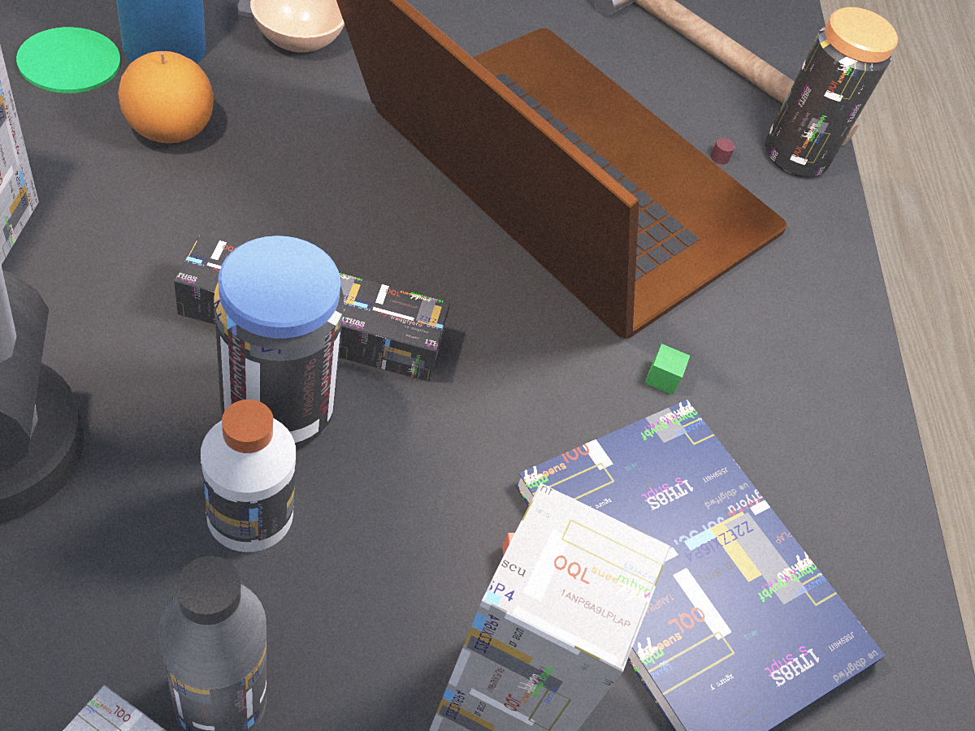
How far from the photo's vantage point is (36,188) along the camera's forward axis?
848 mm

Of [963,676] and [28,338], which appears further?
[963,676]

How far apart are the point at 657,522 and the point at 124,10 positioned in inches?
25.01

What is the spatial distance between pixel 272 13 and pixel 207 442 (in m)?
0.544

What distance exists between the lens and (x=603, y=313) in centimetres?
85.2

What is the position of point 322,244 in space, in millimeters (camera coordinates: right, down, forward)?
(-137, -101, 865)

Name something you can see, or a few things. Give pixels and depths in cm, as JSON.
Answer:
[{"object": "cap", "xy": [722, 151], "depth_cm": 100.1}, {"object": "cube", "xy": [667, 369], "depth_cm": 81.7}]

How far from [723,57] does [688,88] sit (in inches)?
2.33

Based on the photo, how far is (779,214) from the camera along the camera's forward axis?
3.231 ft

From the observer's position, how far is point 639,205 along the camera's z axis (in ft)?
3.084

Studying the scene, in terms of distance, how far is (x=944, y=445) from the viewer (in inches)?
73.46

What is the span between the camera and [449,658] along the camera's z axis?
67.4cm

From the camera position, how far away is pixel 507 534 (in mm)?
712

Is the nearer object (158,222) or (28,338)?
(28,338)

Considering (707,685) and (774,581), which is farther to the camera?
(774,581)

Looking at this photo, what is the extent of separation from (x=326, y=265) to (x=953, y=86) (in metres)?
2.345

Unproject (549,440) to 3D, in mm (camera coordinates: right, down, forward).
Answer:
(47, 57, 787)

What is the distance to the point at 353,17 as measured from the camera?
2.751ft
